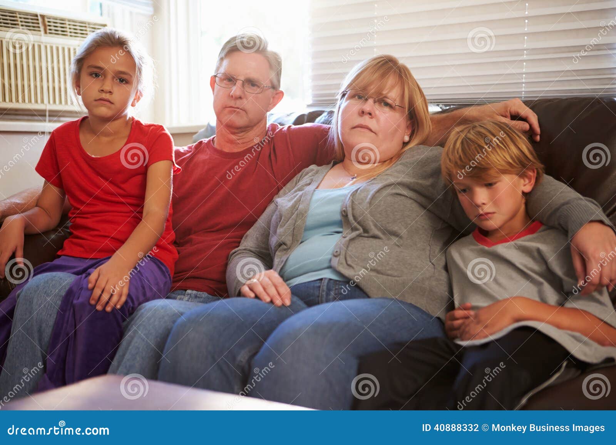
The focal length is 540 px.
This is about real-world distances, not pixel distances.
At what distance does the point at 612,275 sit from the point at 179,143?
6.85ft

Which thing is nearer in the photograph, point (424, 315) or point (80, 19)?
point (424, 315)

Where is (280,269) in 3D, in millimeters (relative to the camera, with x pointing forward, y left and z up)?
(1382, 71, -120)

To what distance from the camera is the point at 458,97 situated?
211 centimetres

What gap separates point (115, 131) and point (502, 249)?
1.13 meters

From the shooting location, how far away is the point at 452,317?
1.15 m

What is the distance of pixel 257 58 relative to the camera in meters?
1.67

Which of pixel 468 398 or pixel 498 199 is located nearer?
pixel 468 398

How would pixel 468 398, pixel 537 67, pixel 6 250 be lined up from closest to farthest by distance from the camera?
pixel 468 398 < pixel 6 250 < pixel 537 67

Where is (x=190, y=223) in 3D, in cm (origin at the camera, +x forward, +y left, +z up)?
(164, 36, 0)

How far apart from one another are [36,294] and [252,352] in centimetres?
58

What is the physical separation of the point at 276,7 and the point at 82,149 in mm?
1391

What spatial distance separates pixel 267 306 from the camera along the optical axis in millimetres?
1230

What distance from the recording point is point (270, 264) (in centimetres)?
151

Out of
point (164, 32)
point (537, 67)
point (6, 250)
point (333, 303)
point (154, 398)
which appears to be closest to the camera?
point (154, 398)

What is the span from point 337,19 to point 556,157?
128cm

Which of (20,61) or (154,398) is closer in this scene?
(154,398)

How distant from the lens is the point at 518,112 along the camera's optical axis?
1381 millimetres

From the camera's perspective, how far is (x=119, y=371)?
120 centimetres

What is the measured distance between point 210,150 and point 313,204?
0.48 m

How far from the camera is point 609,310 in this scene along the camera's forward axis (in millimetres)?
1044

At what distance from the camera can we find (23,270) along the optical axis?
146 centimetres

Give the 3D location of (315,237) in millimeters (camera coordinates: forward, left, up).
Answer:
(1399, -20, -38)
